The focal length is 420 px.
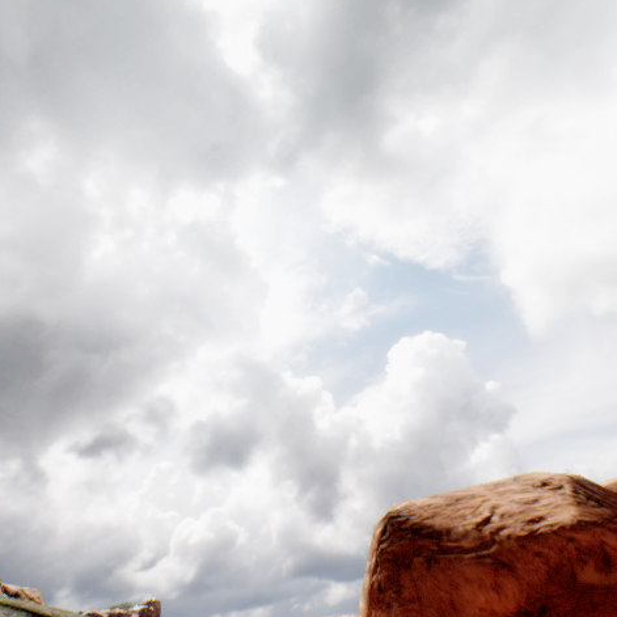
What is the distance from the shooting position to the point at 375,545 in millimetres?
19146

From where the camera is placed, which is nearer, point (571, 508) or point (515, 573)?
point (515, 573)

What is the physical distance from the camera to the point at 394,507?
20.3 m

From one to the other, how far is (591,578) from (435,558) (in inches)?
195

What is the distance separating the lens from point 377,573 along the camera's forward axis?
60.5 ft

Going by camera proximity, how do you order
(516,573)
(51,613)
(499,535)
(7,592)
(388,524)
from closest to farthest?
(516,573), (499,535), (388,524), (51,613), (7,592)

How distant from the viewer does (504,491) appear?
20629 millimetres

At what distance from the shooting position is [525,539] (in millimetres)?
16634

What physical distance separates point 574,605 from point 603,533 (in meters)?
2.54

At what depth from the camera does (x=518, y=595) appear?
1563 cm

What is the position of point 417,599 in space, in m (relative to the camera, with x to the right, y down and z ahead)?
(3.80, 10.44, 16.78)

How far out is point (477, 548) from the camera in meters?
16.9

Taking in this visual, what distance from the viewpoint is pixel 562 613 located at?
622 inches

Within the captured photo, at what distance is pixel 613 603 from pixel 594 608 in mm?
656

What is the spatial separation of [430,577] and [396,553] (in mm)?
1585

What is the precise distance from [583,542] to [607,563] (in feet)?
3.14

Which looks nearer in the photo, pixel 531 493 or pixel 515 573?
pixel 515 573

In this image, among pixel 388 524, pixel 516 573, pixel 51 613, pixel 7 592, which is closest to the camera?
pixel 516 573

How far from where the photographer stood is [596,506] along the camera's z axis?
18640 millimetres

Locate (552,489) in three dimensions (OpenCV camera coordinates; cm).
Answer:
(1041, 770, 1995)

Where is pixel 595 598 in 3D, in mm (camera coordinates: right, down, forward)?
(9458, 9553, 15873)

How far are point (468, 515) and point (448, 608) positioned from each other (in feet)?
11.9

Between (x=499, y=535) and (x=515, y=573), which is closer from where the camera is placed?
(x=515, y=573)
